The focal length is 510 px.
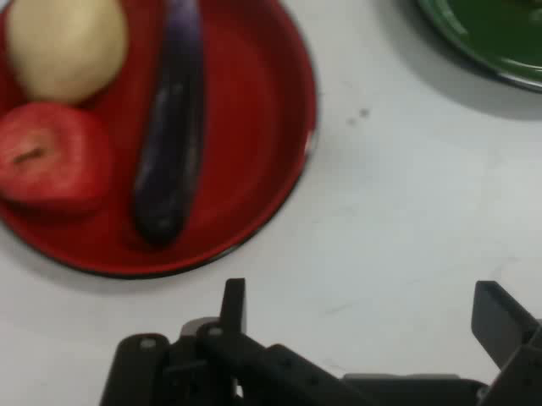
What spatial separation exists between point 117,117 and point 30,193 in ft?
0.290

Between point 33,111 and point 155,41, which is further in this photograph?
point 155,41

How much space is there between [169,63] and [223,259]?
140 millimetres

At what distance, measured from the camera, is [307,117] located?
347mm

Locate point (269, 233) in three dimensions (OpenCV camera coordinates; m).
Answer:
(-0.001, 0.022, 0.363)

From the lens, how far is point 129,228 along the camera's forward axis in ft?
1.176

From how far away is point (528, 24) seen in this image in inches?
15.19

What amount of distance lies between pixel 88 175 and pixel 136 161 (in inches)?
1.80

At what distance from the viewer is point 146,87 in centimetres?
38.1

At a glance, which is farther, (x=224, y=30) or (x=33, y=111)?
(x=224, y=30)

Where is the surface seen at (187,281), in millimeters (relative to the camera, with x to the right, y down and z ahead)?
(-59, 55, 358)

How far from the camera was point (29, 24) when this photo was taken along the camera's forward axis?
33.6cm

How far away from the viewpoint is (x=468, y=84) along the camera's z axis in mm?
381

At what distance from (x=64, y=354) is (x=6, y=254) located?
0.082 m

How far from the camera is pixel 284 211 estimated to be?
1.200 ft

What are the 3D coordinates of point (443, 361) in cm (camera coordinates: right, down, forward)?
(11.5, 10.7, 34.7)

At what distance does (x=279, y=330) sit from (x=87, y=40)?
0.233m

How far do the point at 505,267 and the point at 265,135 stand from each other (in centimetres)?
19.1

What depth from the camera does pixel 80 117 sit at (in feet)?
1.084

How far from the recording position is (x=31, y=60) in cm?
33.9
